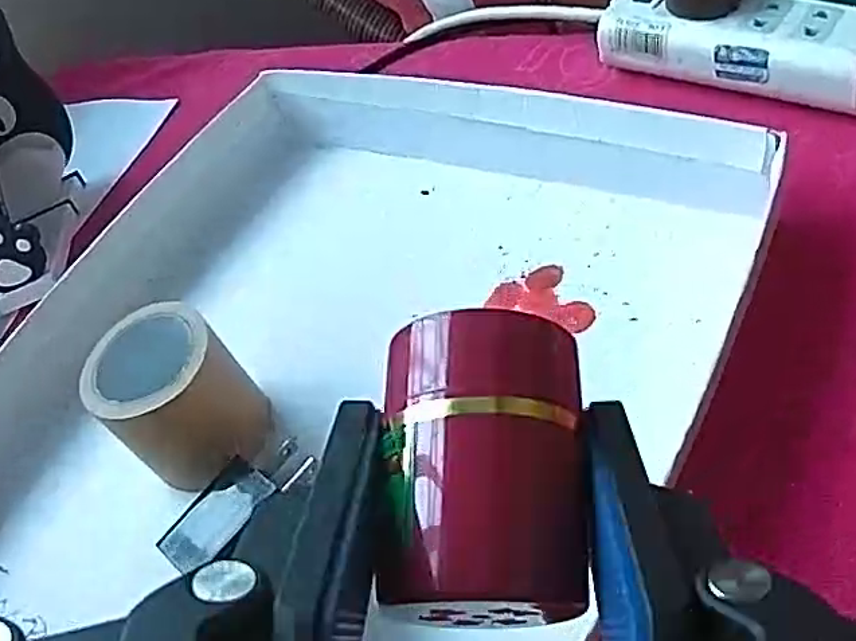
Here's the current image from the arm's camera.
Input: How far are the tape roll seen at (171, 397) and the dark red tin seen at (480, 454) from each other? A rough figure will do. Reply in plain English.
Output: The actual distance between the tape roll and the dark red tin is close to 174 millimetres.
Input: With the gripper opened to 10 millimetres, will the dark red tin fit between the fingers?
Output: no
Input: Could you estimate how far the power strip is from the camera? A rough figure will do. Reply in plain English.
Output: The depth of the power strip is 329 millimetres.
